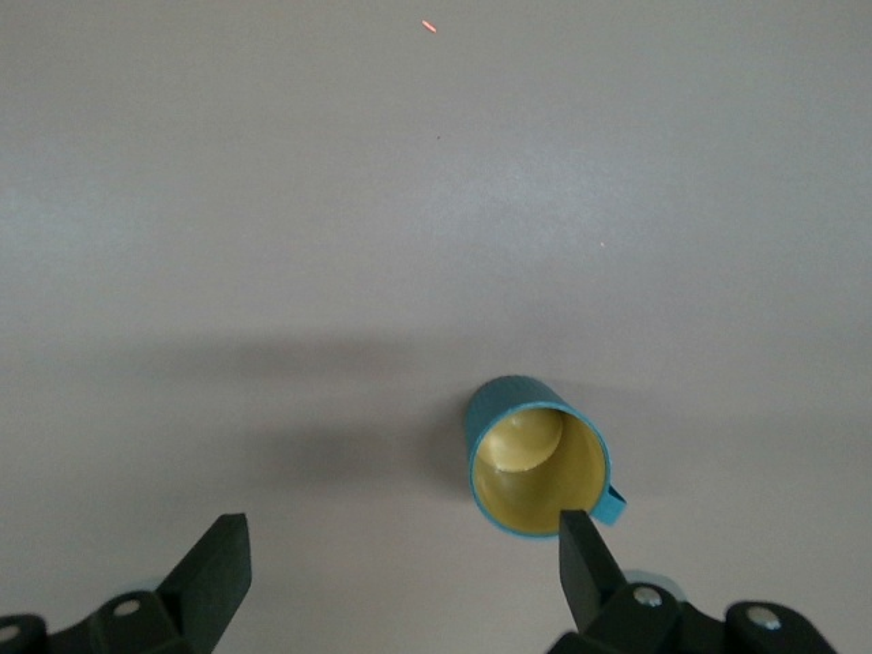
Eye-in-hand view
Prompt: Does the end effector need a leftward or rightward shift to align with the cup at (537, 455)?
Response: Right

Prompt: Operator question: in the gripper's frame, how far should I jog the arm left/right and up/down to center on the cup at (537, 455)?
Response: Right by 8.5 cm; down by 5.9 cm

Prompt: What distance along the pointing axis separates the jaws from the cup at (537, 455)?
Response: 21.7 cm

